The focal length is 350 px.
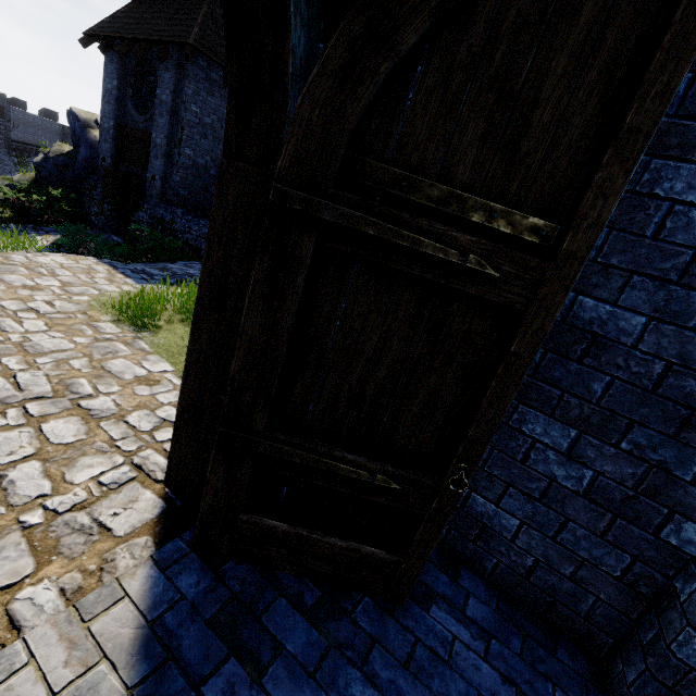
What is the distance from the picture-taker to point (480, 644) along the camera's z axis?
2.12 m

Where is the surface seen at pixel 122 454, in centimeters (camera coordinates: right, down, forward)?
(-170, 80, 263)

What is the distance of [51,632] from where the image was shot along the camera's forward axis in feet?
5.13

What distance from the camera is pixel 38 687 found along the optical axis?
1.40 metres

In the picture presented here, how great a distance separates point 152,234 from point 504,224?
1166 cm

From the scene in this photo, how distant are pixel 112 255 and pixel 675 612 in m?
14.7

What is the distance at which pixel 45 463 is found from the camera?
2354mm

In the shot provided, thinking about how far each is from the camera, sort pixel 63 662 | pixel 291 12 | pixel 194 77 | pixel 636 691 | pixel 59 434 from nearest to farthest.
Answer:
pixel 291 12 < pixel 63 662 < pixel 636 691 < pixel 59 434 < pixel 194 77

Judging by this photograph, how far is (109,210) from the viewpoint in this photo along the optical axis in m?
15.5

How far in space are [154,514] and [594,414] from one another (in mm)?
2816

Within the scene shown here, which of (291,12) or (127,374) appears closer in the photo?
(291,12)

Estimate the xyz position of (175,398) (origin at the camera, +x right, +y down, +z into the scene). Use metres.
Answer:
(-1.72, 0.50, 3.46)

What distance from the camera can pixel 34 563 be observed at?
5.92ft

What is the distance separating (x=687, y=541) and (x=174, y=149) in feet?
54.5

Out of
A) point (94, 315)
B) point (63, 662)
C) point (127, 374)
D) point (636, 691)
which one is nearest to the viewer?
point (63, 662)

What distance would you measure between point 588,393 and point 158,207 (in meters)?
16.0

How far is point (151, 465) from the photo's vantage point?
2611 millimetres

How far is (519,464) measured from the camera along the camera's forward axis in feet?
7.65

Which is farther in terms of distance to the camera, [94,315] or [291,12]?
[94,315]

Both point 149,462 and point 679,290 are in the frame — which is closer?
point 679,290

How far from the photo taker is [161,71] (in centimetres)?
1280

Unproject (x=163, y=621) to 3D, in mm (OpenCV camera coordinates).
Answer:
(-917, 1360, 1730)

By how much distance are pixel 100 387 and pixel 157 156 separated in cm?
1391
